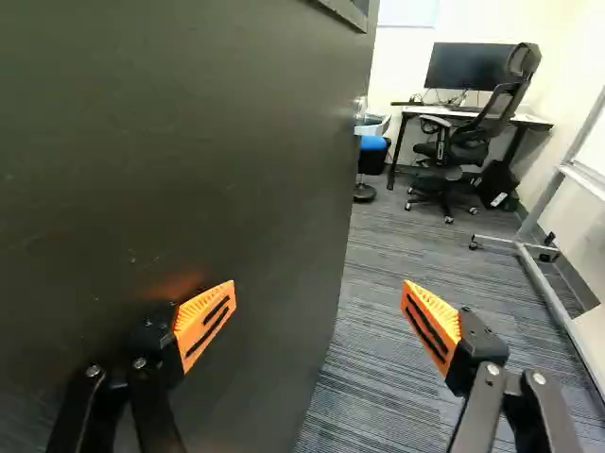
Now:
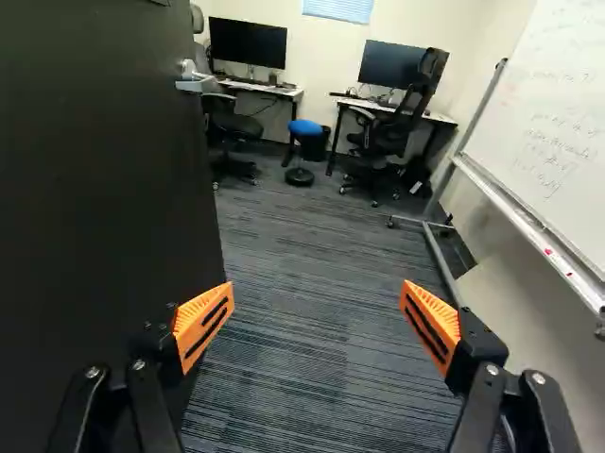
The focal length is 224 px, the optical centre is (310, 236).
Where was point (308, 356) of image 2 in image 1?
[393, 410]
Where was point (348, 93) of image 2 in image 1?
[412, 101]
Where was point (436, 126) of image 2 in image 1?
[520, 129]
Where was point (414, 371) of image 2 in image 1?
hidden
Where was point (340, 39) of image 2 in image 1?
[403, 46]
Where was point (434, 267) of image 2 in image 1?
[539, 301]
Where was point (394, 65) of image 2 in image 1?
[468, 66]
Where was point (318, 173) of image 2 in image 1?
[378, 187]
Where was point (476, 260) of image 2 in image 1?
[593, 291]
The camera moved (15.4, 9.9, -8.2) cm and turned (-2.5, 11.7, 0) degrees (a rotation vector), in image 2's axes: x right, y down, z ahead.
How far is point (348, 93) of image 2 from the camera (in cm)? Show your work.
Match in image 1: (412, 101)
Lens distortion: small
With the camera's turn undone = (412, 101) rotated by (2.5, -11.7, 0) degrees = (363, 97)
Shift in x = 363 - 348 = 15 px
Pixels from centre = 363 - 310 = 53 px
Depth = (focal length · move right - pixels from centre · move ahead) / shift = (224 · 15.4 - 53 · (-8.2)) / 15 = (3449.6 - (-434.6)) / 15 = 3884.2 / 15 = 258.9 cm
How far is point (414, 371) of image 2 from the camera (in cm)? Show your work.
Match in image 1: hidden, so can't triangulate
Estimated depth ≈ 105.8 cm
